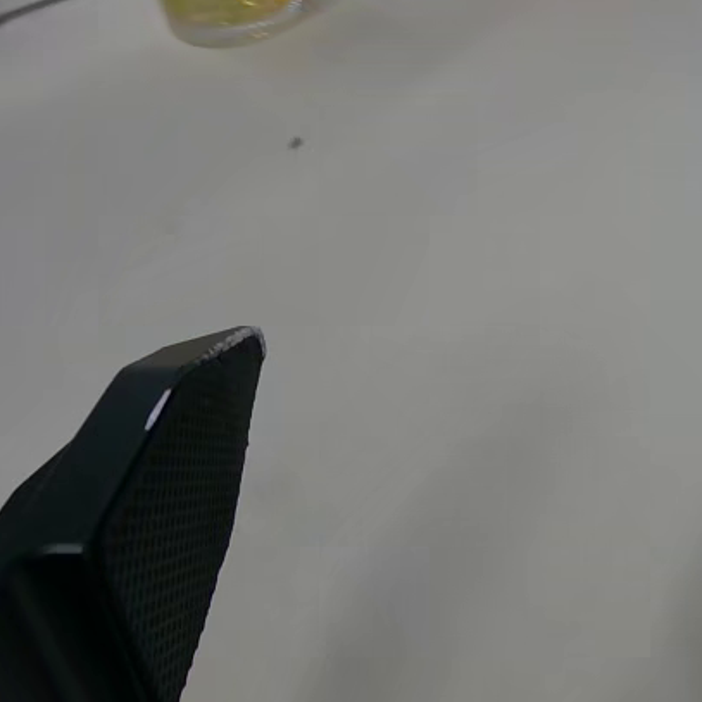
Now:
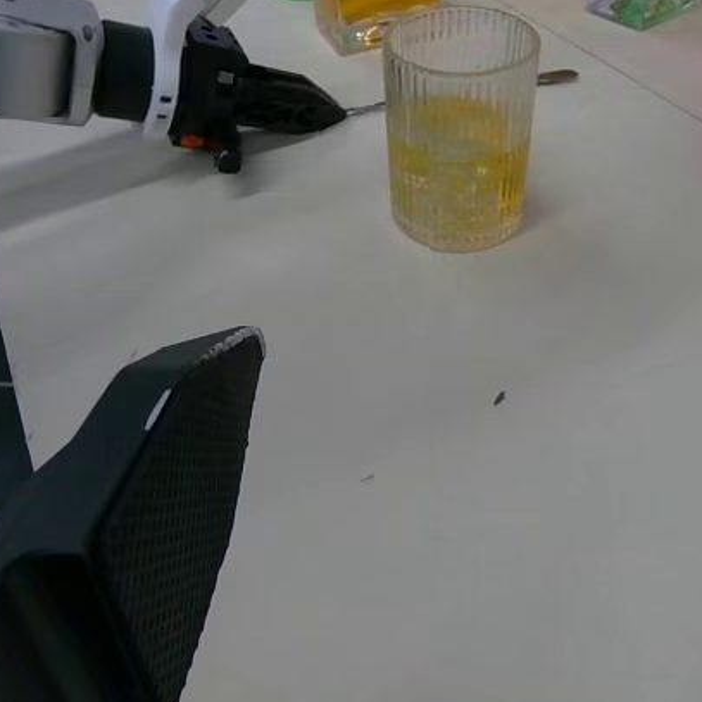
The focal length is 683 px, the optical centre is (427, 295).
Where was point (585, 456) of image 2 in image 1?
[381, 166]
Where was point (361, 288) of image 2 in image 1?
[147, 92]
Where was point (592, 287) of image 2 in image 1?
[374, 48]
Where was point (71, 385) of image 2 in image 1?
out of view
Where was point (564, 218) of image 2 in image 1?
[343, 4]
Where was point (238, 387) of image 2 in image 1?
on the gripper
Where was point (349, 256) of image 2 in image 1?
[130, 69]
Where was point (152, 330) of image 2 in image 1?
out of view
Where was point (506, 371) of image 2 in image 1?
[299, 123]
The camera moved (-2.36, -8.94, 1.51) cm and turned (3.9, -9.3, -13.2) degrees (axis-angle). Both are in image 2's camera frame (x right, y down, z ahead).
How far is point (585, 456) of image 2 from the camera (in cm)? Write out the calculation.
Same point in image 1: (381, 166)
Lens distortion: small
Without the rotation = (381, 166) rotated by (-3.9, 9.3, 13.2) degrees = (516, 218)
Disparity in y = 218 - 456 = -238 px
Pixels from centre = 218 - 295 = -77 px
Depth = (focal length · move down - pixels from centre · move ahead) / disparity = (683 · (-8.94) - (-77) · 1.51) / (-238) = (-6106.02 - (-116.27)) / (-238) = -5989.75 / (-238) = 25.2 cm
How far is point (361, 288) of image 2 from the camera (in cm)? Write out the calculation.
Same point in image 1: (147, 92)
Lens distortion: small
Without the rotation = (147, 92) rotated by (-3.9, 9.3, 13.2) degrees = (317, 107)
Disparity in y = 107 - 288 = -181 px
Pixels from centre = 107 - 295 = -188 px
Depth = (focal length · move down - pixels from centre · move ahead) / disparity = (683 · (-8.94) - (-188) · 1.51) / (-181) = (-6106.02 - (-283.88)) / (-181) = -5822.14 / (-181) = 32.2 cm
